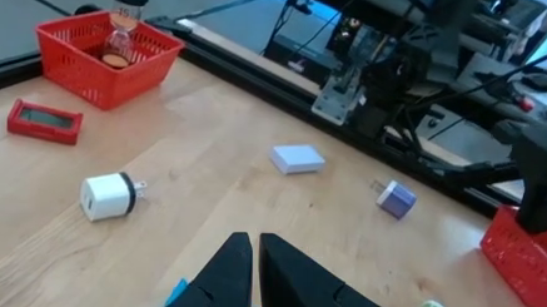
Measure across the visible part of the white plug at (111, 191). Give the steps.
Actual span: about 3.3 cm
Edges: (109, 174), (116, 216)
Apparent span = sqrt((116 - 109)^2 + (216 - 174)^2) = 43 px
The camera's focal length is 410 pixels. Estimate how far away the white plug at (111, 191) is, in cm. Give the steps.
Distance = focal length * actual span / apparent span = 410 * 3.3 / 43 = 31.5 cm
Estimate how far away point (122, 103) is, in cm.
46.2
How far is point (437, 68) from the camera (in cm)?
50.0
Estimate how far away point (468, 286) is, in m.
0.416
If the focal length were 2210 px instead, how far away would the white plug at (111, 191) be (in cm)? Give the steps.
Distance = focal length * actual span / apparent span = 2210 * 3.3 / 43 = 169.6 cm
